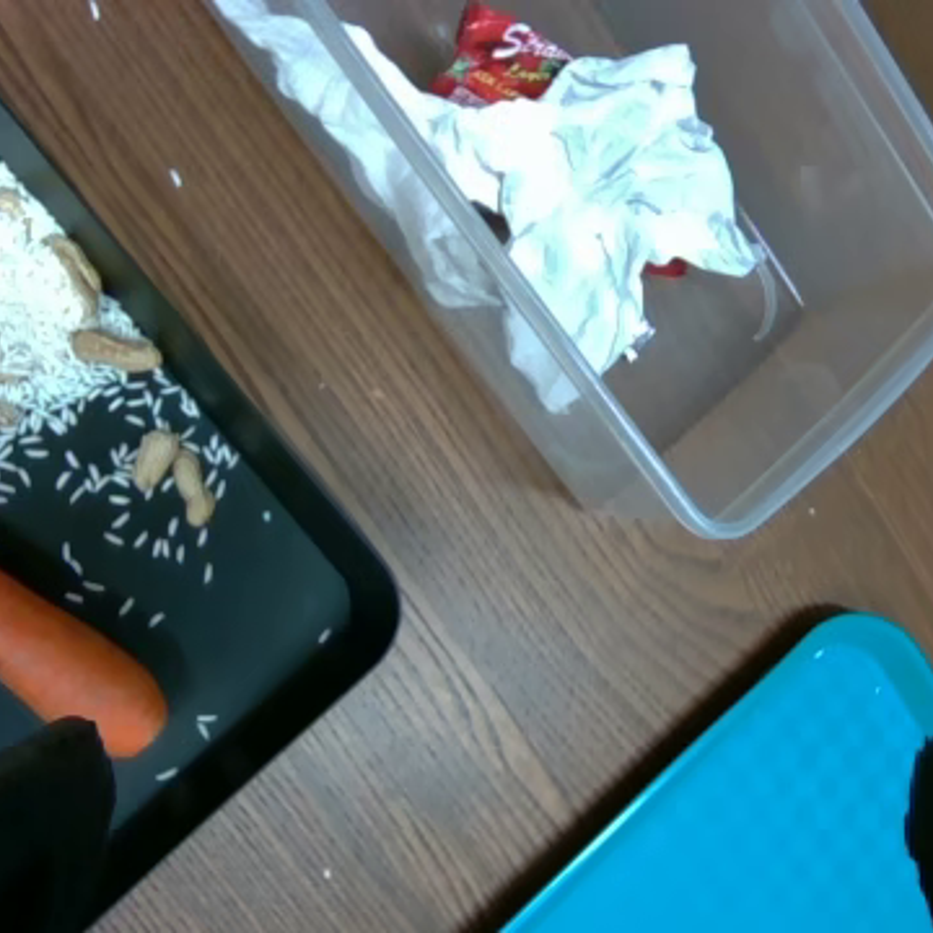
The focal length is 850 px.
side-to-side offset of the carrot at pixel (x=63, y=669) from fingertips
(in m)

Just about 0.142 m to the left.

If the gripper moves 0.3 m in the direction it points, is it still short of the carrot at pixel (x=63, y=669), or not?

No

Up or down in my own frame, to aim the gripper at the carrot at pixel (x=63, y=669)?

Move down.

